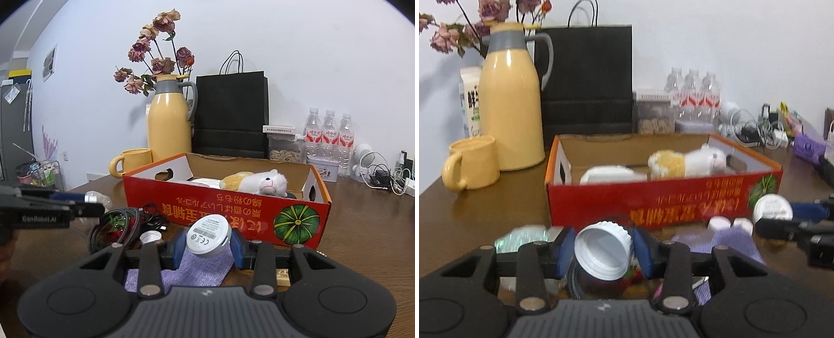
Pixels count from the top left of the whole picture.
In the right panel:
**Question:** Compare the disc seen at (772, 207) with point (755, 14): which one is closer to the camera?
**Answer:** The disc seen at (772, 207), by the look of it.

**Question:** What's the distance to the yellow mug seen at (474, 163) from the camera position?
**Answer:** Depth: 36.8 cm.

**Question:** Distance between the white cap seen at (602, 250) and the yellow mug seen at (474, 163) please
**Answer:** Looks like 34.0 cm.

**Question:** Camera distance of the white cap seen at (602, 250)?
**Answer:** Roughly 14.6 cm from the viewpoint.

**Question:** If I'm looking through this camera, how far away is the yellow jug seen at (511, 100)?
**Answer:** Somewhere near 43.1 cm.

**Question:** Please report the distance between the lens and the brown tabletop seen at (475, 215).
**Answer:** About 30.4 cm from the camera.

